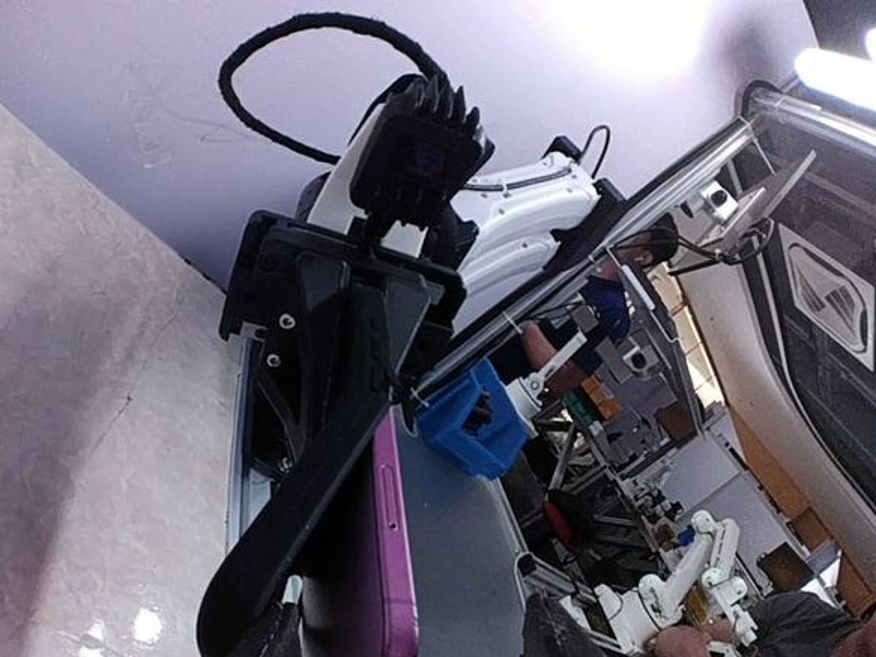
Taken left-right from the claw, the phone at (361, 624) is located 0.4 in to the left.
